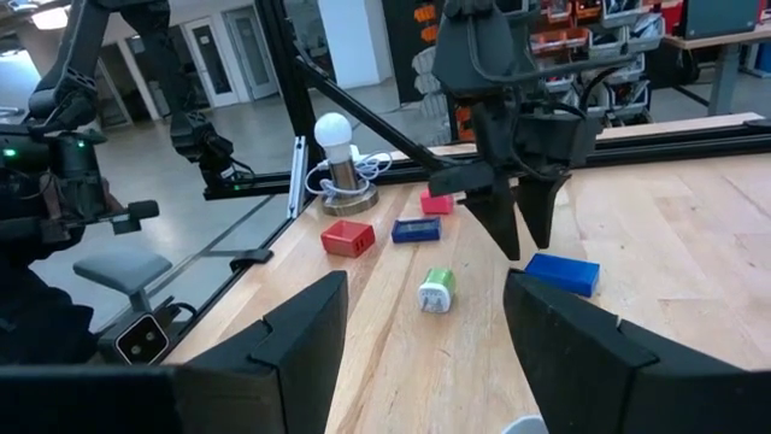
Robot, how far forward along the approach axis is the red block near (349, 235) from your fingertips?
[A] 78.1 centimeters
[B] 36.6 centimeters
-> B
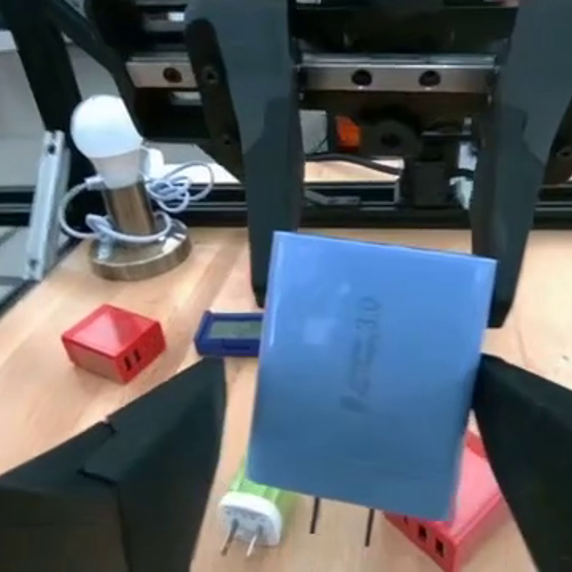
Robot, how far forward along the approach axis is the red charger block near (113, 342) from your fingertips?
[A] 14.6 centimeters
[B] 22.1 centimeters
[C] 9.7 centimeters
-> B
